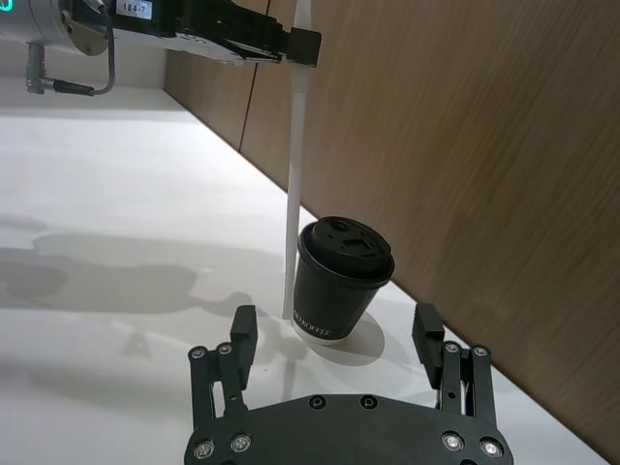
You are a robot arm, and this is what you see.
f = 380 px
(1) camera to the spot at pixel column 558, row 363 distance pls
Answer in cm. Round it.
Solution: 37 centimeters
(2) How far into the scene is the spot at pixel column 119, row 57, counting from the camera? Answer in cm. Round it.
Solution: 82 centimeters
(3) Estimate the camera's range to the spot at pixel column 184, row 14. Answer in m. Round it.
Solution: 0.19 meters
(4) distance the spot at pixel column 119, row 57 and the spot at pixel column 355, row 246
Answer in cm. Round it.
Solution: 78 centimeters
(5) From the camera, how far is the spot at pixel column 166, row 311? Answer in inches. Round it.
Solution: 14 inches
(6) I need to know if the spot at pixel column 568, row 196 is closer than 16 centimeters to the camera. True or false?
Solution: False
